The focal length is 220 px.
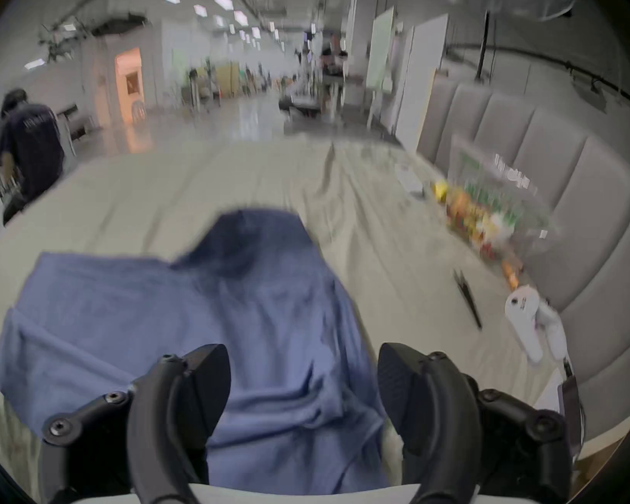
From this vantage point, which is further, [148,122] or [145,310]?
[148,122]

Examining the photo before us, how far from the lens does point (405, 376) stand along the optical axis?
0.253 ft

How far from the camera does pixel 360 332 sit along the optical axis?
240 mm

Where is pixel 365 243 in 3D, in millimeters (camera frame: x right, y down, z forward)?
(85, -14, 361)

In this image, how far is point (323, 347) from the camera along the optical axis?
22.8 cm

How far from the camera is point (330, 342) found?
0.756 feet

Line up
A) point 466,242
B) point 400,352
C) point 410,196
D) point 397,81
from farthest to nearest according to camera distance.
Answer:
1. point 397,81
2. point 410,196
3. point 466,242
4. point 400,352

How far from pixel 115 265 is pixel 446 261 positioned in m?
0.579

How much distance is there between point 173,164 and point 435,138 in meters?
0.899

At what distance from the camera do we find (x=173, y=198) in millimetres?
409

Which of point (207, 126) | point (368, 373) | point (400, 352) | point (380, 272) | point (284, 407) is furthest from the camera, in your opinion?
point (207, 126)

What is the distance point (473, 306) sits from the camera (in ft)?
0.931

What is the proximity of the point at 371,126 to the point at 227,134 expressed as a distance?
92.92 inches

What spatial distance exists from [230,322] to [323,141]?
73.0cm

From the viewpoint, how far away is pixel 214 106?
4.200 metres

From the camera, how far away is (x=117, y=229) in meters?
0.321

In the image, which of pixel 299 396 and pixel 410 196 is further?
pixel 410 196

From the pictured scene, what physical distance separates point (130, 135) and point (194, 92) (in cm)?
231.3

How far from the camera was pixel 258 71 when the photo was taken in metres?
4.494

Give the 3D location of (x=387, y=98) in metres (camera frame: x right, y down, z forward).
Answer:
(1.258, -2.600, 2.981)

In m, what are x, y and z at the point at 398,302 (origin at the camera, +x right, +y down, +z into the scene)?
(0.115, 0.069, 0.282)

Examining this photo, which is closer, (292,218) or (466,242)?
(292,218)

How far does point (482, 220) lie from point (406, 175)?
12.15 inches
